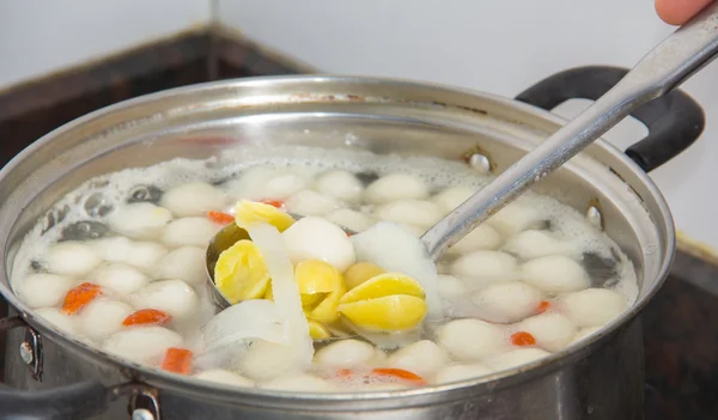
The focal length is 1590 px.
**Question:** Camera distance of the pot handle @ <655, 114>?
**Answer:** 62.8 centimeters

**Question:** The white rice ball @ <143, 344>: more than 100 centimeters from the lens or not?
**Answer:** no

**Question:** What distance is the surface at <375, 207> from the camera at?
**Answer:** 66.7 centimeters

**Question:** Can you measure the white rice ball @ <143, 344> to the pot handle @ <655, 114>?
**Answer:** 22.1 centimeters

